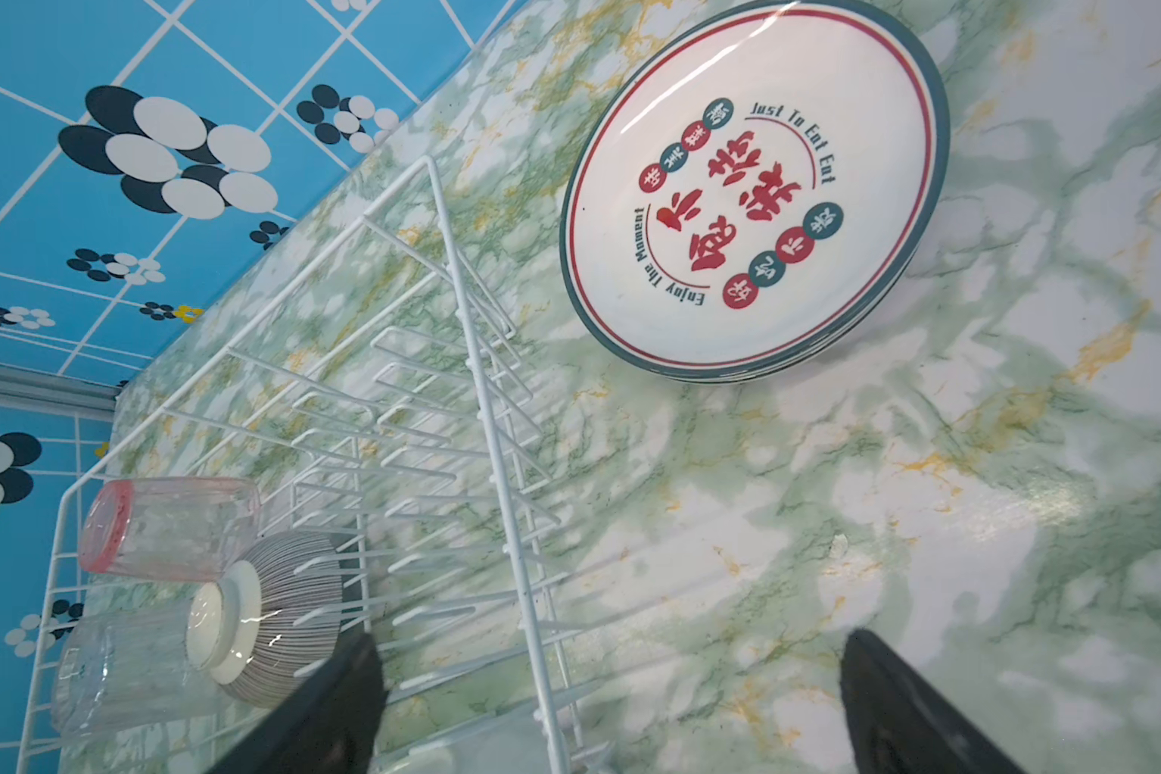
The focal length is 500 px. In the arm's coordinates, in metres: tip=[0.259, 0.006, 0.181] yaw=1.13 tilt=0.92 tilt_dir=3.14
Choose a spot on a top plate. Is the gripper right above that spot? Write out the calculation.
Top plate: pixel (757, 184)
Spot straight below the gripper: (784, 599)
Error right in the image ≈ 0.013 m, ignoring height (the point only appears left of the landing spot because of the viewpoint)
Error up in the image ≈ 0.194 m
Image right, in the arm's axes = (cos(yaw), sin(yaw)) = (cos(1.13), sin(1.13)) = (0.427, 0.904)
Image up, in the arm's axes = (-sin(yaw), cos(yaw)) = (-0.904, 0.427)
Move = error right × image right + error up × image up = 0.013 × (0.427, 0.904) + 0.194 × (-0.904, 0.427) = (-0.170, 0.095) m
Goal = tip + move = (0.259, 0.006) + (-0.170, 0.095) = (0.089, 0.101) m
Distance to move = √((-0.170)² + 0.095²) = 0.195 m
Lined up (within 0.02 m)? 0.195 ≥ 0.02, so no
